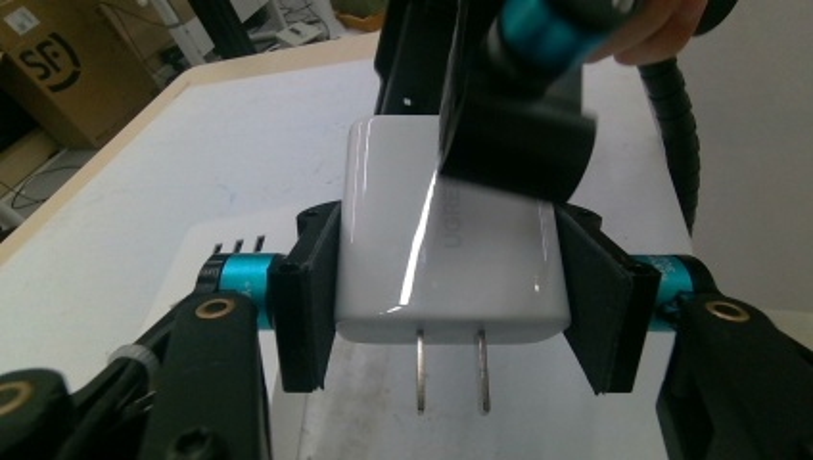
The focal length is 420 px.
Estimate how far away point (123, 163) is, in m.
0.45
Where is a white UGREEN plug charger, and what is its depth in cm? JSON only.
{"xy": [449, 261], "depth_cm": 7.6}
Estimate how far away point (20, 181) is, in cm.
273.0
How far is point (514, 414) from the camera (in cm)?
17.1
